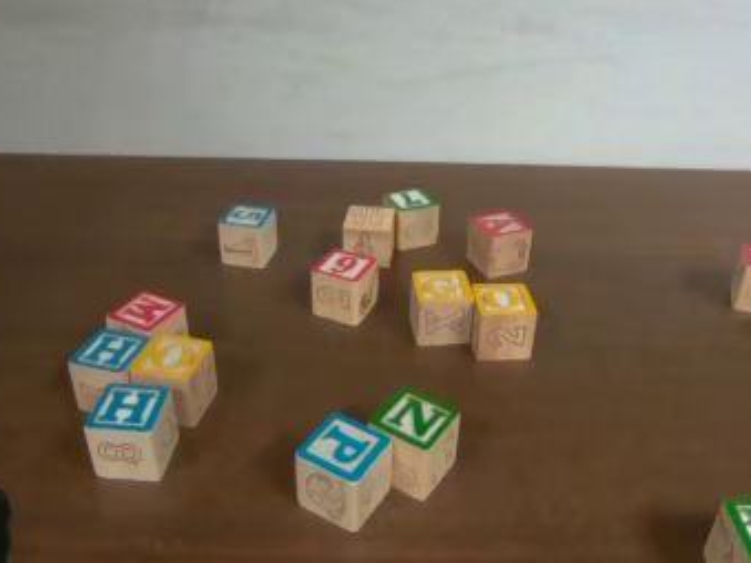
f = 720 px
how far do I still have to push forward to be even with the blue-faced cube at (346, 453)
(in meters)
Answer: 0.154 meters
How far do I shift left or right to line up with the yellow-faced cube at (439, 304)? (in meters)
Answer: 0.044 meters to the right
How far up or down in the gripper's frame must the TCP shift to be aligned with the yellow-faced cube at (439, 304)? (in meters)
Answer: 0.123 meters down
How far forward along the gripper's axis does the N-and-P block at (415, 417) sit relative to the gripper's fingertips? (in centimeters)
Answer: 17.5 centimeters
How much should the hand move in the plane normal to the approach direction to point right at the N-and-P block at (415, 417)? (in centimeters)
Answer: 2.5 centimeters to the right; 12.6 centimeters down
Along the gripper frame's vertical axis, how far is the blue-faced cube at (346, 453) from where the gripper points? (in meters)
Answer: 0.127 meters down
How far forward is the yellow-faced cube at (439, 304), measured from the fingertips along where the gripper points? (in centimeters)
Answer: 26.6 centimeters
